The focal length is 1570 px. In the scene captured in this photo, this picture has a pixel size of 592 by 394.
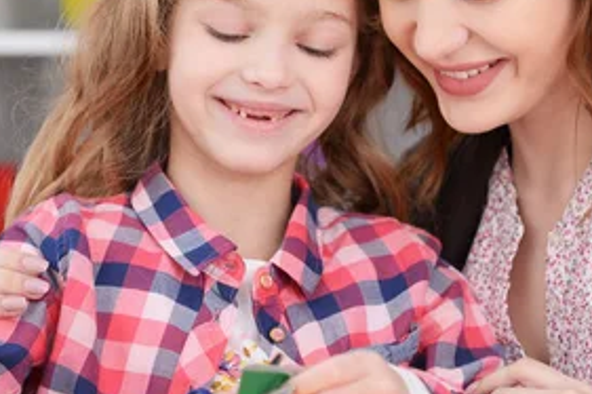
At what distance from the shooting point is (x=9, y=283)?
4.03 feet

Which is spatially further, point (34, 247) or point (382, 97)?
point (382, 97)

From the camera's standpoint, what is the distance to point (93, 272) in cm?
130

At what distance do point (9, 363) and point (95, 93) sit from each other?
0.30 meters

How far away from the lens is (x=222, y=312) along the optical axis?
131cm

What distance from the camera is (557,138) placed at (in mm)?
1496

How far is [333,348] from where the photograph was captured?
133cm

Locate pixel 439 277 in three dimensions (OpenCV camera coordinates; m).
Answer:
(0.13, 0.07, 1.40)

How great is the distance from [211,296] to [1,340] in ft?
0.62

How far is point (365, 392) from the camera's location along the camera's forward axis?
101 centimetres

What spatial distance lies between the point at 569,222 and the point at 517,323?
0.12m

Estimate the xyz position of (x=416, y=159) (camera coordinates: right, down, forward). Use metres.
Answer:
(0.12, -0.04, 1.61)

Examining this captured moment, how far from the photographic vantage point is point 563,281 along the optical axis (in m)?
1.45

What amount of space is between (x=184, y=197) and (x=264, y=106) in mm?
126

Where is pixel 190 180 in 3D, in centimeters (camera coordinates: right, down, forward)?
(-9, -1, 139)

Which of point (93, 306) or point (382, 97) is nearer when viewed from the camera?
point (93, 306)

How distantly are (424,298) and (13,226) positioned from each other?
1.18 ft

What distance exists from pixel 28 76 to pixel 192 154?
1.26 m

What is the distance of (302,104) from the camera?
133 centimetres

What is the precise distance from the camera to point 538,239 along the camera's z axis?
1.51m
